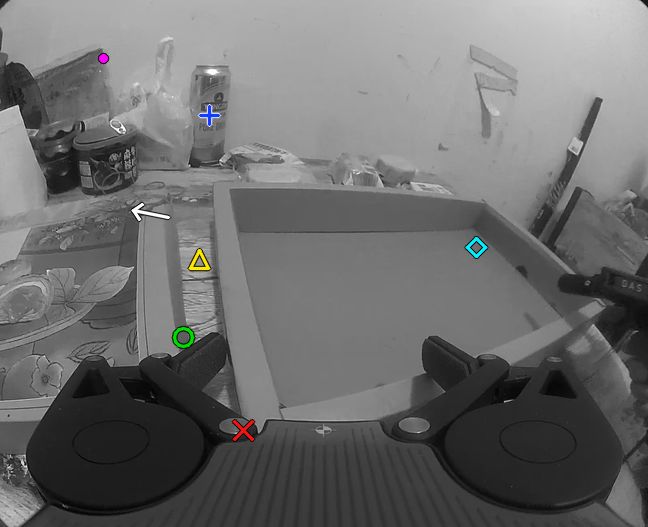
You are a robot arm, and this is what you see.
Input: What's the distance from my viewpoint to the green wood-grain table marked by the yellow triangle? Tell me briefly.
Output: 26.4cm or so.
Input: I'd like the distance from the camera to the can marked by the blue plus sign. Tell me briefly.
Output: Looks like 39.9cm.
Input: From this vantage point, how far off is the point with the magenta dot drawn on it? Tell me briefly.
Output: 31.8cm or so.
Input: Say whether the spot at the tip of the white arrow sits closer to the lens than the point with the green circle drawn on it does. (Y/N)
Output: N.
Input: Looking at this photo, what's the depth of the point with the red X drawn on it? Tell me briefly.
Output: I'd say 6.0cm.
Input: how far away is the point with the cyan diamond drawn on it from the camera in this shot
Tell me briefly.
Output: The depth is 37.5cm.
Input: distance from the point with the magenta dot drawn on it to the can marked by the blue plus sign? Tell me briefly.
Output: That's roughly 24.5cm.
